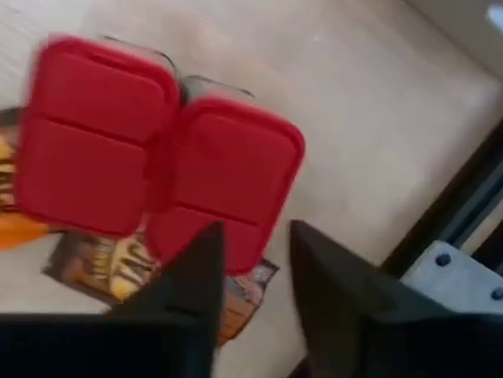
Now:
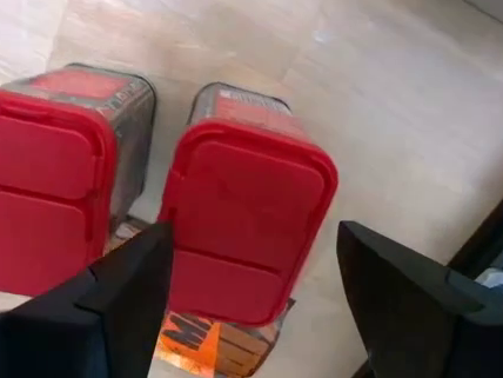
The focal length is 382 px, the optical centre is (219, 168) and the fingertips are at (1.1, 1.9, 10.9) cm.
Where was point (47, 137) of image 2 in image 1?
[128, 84]
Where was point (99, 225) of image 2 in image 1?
[157, 166]
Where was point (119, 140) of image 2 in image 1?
[179, 95]
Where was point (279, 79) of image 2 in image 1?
[279, 69]
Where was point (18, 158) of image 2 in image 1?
[99, 100]
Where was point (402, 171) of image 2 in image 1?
[368, 155]
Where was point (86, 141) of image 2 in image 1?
[160, 90]
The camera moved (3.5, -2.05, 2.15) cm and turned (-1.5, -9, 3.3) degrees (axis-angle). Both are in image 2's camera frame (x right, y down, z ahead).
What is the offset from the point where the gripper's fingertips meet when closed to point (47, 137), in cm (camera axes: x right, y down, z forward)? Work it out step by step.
Match in image 1: (128, 84)
Lens distortion: small
Corrected for the turn = (128, 84) rotated by (1.5, 9, -3.3) degrees = (184, 79)
Shift in x = 184 - 47 = 137 px
Pixels from centre = 184 - 219 = -35 px
Depth = (focal length * move right - pixels from centre * move ahead) / shift = (382 * 3.5 - (-35) * 2.15) / 137 = (1337 - (-75.25)) / 137 = 1412.25 / 137 = 10.3 cm
Right of the camera = (x - centre x) * depth / focal length = (47 - 219) * 10.3 / 382 = -4.6 cm
Down from the camera = (y - centre y) * depth / focal length = (137 - 168) * 10.3 / 382 = -0.8 cm
Offset = (right, down, depth) - fingertips = (-4.6, -0.8, 10.3) - (1.1, 1.9, 10.9) = (-5.7, -2.7, -0.6) cm
Would the fingertips close on that exact spot? no
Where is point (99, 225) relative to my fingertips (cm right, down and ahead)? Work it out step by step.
Match in image 1: (157, 166)
Lens distortion: small
Corrected for the turn = (157, 166) rotated by (1.5, 9, -3.3) degrees = (217, 158)
Shift in x = 217 - 99 = 118 px
Pixels from centre = 217 - 219 = -2 px
Depth = (focal length * move right - pixels from centre * move ahead) / shift = (382 * 3.5 - (-2) * 2.15) / 118 = (1337 - (-4.3)) / 118 = 1341.3 / 118 = 11.4 cm
Right of the camera = (x - centre x) * depth / focal length = (99 - 219) * 11.4 / 382 = -3.6 cm
Down from the camera = (y - centre y) * depth / focal length = (225 - 168) * 11.4 / 382 = 1.7 cm
Offset = (right, down, depth) - fingertips = (-3.6, 1.7, 11.4) - (1.1, 1.9, 10.9) = (-4.7, -0.2, 0.5) cm
Would the fingertips close on that exact spot? maybe
